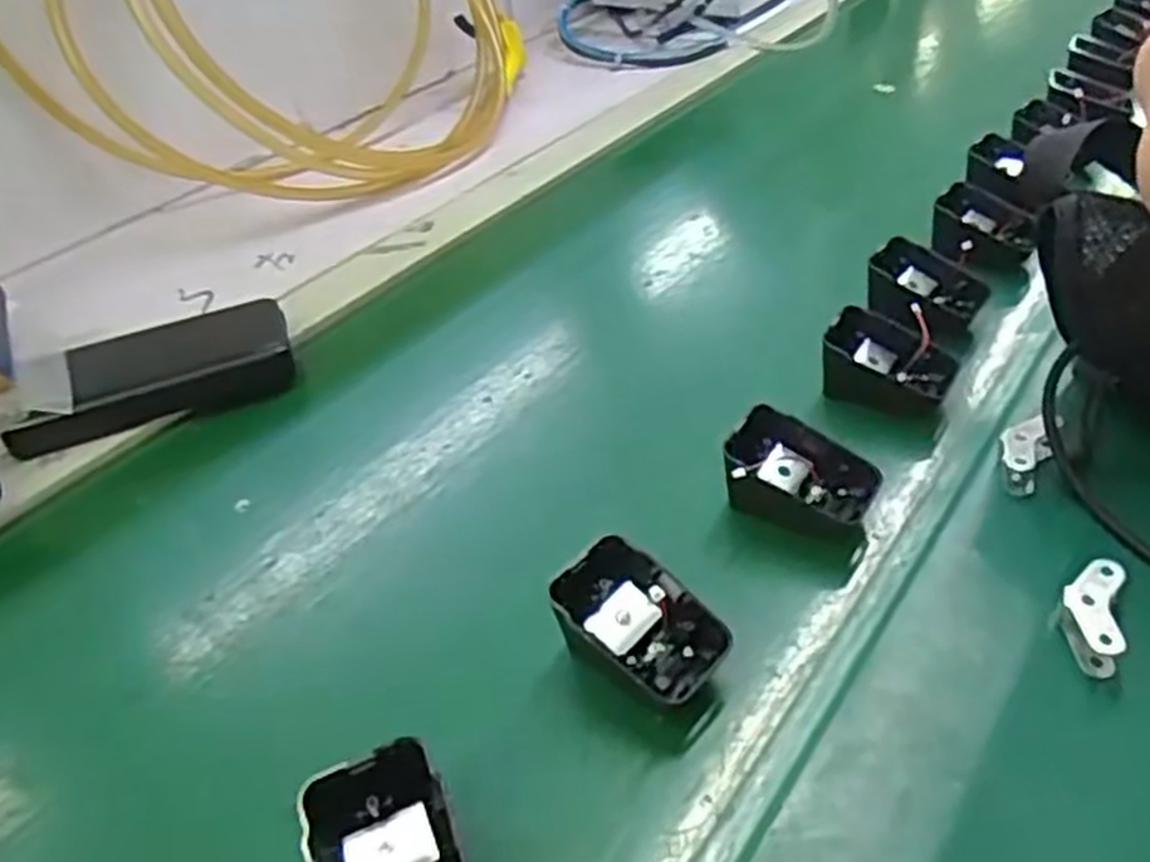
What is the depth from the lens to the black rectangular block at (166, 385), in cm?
55.3
